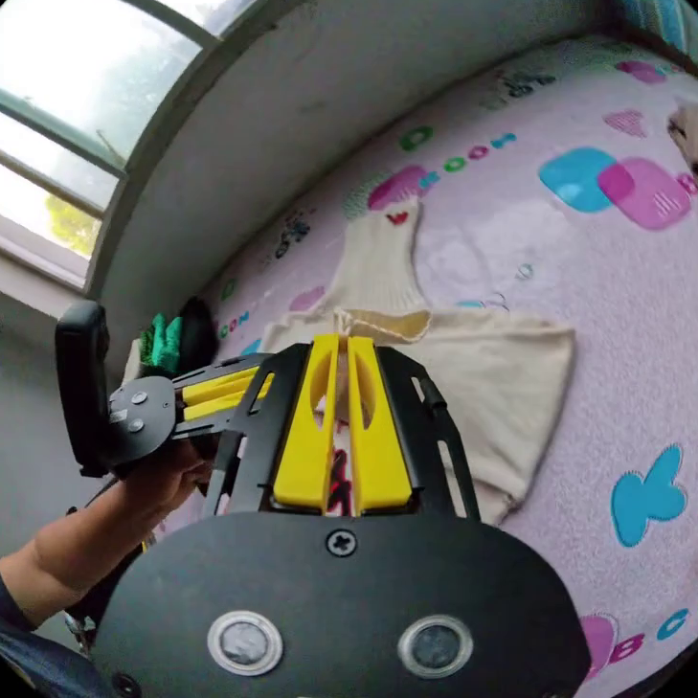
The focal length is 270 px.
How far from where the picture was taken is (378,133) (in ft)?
1.726

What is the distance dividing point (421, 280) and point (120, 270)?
1012 mm

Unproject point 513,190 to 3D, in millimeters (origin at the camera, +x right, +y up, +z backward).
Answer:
(220, 205, -277)

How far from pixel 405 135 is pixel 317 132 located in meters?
0.212

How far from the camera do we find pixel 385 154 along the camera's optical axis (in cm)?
47.7

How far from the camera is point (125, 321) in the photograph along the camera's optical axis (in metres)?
0.958

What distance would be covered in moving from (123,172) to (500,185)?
95.2cm

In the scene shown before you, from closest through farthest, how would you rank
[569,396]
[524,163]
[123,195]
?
[569,396] → [524,163] → [123,195]

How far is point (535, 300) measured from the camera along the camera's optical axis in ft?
0.765

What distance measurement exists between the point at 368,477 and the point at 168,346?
0.726 m

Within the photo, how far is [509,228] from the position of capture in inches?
10.63

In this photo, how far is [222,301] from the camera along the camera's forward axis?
2.430ft

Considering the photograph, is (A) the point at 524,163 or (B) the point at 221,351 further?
(B) the point at 221,351

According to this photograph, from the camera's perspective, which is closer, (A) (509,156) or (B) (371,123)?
(A) (509,156)

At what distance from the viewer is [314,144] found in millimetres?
534

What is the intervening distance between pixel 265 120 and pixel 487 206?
526 millimetres

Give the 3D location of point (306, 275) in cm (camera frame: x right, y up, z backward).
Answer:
(-8.0, 14.0, -49.5)

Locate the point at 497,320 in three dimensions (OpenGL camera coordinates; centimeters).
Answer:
(15.4, 2.8, -25.3)

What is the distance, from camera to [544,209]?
24.5cm

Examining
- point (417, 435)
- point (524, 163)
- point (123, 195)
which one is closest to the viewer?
point (417, 435)

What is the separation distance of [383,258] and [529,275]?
0.654 feet

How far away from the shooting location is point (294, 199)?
0.666m
